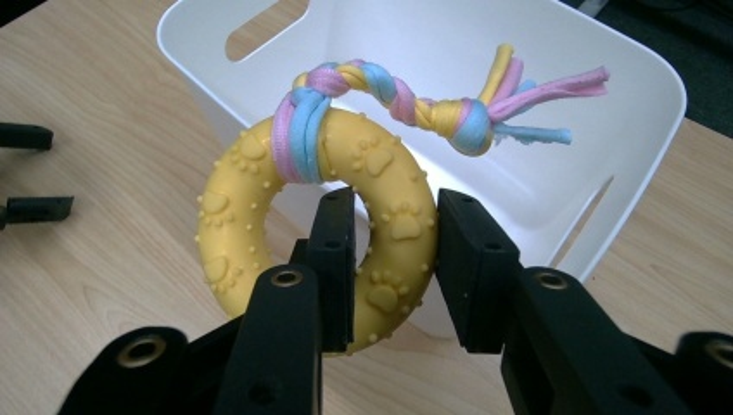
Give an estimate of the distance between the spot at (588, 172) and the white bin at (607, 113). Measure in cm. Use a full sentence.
The Euclidean distance from the spot at (588, 172) to the white bin at (607, 113) measures 4.1 cm.
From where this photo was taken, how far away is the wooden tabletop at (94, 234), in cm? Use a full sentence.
Looking through the camera, the wooden tabletop at (94, 234) is about 31.4 cm away.
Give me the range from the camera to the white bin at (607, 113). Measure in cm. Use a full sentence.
In this image, the depth of the white bin at (607, 113) is roughly 23.9 cm.
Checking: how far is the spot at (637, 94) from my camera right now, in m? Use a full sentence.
From where the picture was taken, the spot at (637, 94) is about 0.218 m away.
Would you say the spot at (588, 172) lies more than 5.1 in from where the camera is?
yes
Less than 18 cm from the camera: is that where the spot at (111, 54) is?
no
